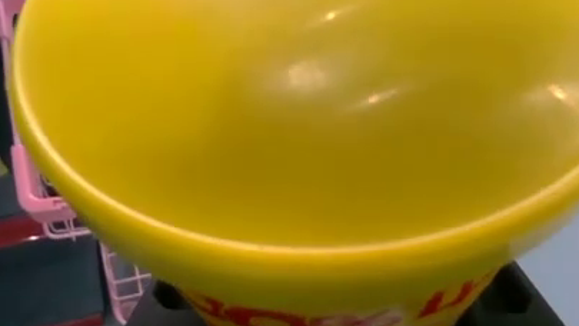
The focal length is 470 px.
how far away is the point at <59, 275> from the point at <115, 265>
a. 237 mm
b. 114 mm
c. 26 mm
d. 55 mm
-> b
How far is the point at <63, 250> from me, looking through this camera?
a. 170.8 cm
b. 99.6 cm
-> b
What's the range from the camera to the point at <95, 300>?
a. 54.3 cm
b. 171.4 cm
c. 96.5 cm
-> c
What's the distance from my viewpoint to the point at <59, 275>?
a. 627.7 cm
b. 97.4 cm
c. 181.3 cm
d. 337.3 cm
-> b
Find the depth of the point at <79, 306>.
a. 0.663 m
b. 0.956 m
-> b
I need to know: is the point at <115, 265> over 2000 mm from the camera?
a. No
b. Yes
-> a
